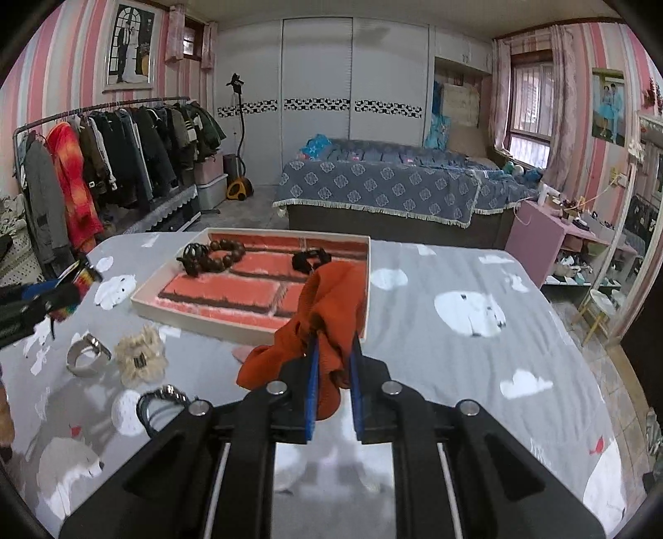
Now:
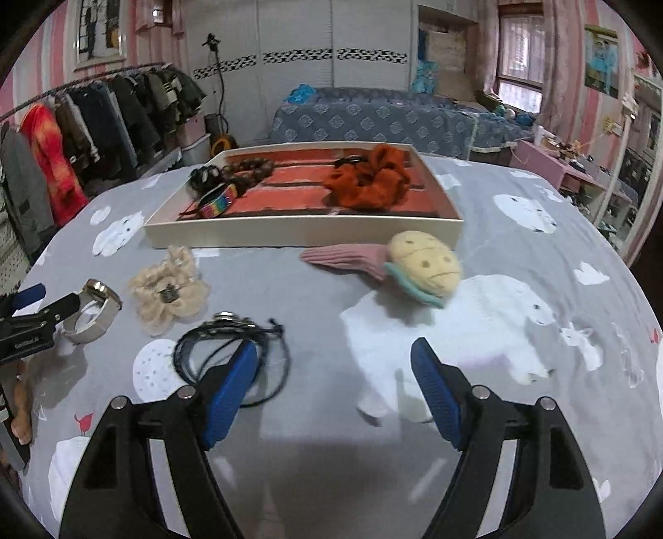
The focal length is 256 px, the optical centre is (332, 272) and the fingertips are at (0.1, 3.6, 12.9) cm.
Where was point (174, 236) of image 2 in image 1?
[152, 313]
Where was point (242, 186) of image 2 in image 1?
[213, 270]
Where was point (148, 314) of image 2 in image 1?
[125, 372]
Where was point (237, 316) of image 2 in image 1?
[177, 390]
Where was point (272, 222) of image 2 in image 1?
[213, 322]
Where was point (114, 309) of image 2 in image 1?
[105, 360]
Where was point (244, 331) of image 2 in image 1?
[180, 402]
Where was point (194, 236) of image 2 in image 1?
[165, 317]
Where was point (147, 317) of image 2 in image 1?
[124, 373]
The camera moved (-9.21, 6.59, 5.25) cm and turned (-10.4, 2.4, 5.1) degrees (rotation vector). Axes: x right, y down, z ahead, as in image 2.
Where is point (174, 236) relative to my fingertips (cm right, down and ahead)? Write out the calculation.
Match in image 1: (152, 313)
Lens distortion: too large to triangulate
Estimated depth ≈ 23.4 cm
Right of the camera ≈ -16.8 cm
Down from the camera ≈ -3.8 cm
Offset = (right, down, depth) - fingertips = (-16.8, -3.8, 23.4) - (0.1, 3.6, 12.9) = (-16.9, -7.4, 10.5) cm
Between the fingers? no
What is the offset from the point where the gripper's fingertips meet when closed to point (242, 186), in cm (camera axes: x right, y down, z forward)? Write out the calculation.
Match in image 1: (213, 270)
Lens distortion: too large to triangulate
Estimated depth ≈ 31.4 cm
Right of the camera ≈ -12.0 cm
Down from the camera ≈ -11.4 cm
Offset = (right, down, depth) - fingertips = (-12.0, -11.4, 31.4) - (0.1, 3.6, 12.9) = (-12.1, -15.0, 18.5) cm
Between the fingers? no
